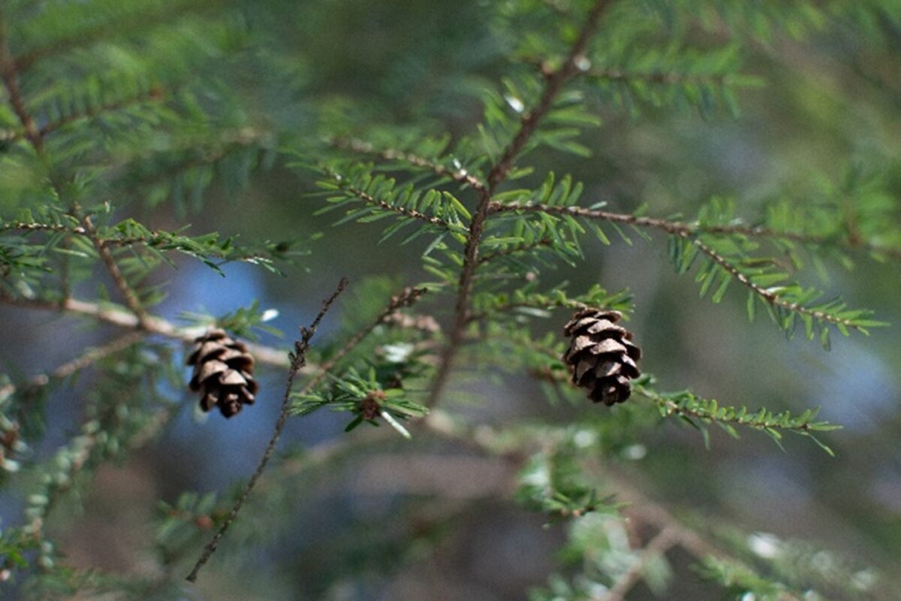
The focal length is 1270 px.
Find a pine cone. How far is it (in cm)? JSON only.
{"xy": [601, 355], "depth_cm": 24.8}
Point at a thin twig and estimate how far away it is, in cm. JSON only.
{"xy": [279, 426], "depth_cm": 24.7}
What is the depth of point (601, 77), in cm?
27.7
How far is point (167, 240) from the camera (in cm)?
24.1
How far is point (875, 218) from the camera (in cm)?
28.8
